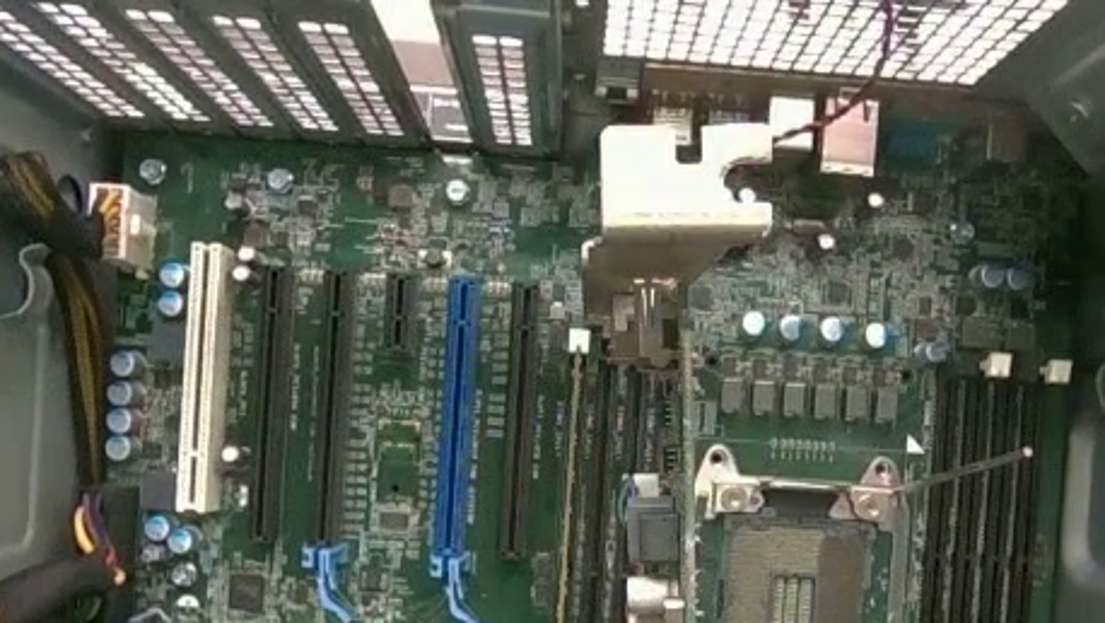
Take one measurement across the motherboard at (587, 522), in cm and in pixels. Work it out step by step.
Real size ≈ 30.5 cm
Edge pixels: (142, 532), (1054, 512)
Size in the image = √((1054 − 142)² + (532 − 512)²) = 912 px
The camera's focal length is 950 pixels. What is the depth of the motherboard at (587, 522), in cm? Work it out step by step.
Depth = focal length × real size ÷ size in the image = 950 × 30.5 ÷ 912 = 31.8 cm
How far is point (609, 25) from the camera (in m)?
0.26
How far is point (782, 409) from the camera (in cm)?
31.7
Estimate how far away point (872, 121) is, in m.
0.29
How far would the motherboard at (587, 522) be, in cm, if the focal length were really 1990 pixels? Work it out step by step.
Depth = focal length × real size ÷ size in the image = 1990 × 30.5 ÷ 912 = 66.6 cm
